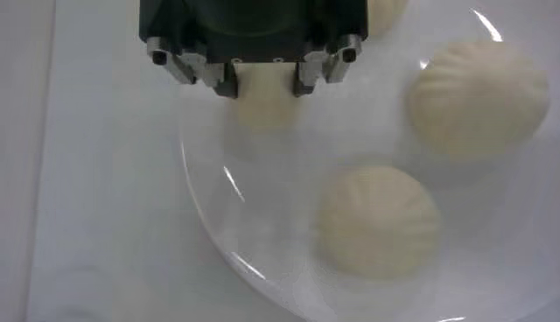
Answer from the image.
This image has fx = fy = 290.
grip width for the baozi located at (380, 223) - 8.7 centimeters.
